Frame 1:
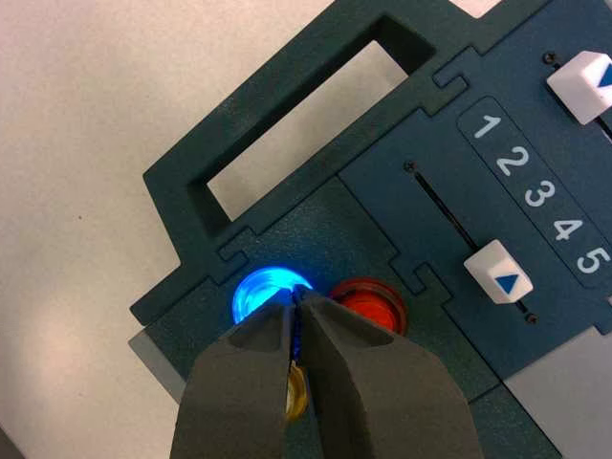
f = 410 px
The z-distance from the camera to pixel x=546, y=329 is 15.1 centimetres.
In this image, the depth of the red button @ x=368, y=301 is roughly 14.7 centimetres.
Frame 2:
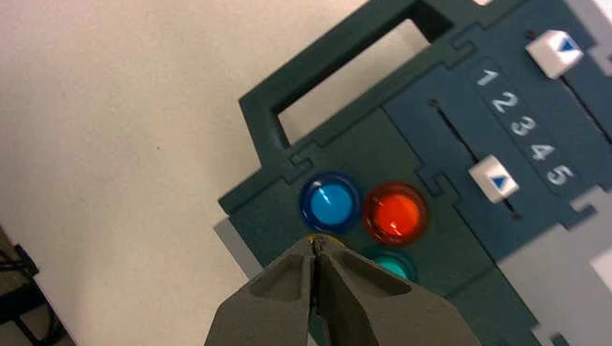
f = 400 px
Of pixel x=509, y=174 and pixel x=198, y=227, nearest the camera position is pixel x=509, y=174.
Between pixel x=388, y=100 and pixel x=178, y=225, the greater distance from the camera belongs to pixel x=178, y=225.
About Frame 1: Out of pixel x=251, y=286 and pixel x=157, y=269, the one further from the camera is pixel x=157, y=269.
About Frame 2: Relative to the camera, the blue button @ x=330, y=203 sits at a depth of 19.7 centimetres.
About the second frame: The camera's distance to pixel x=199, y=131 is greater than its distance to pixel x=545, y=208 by 10.5 centimetres.
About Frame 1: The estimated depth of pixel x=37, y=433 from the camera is 27.0 centimetres.
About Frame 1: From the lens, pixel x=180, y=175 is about 15.0 centimetres away.
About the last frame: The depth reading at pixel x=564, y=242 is 19.7 centimetres.
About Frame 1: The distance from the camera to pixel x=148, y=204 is 24.3 centimetres.
